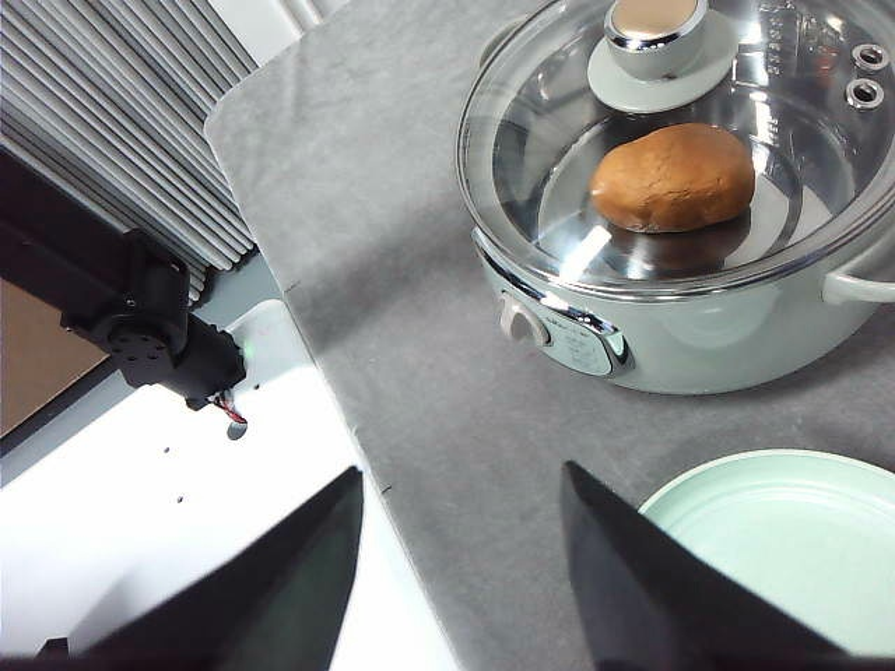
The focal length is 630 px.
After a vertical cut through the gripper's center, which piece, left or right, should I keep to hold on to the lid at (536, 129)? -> Right
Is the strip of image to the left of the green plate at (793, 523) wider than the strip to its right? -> Yes
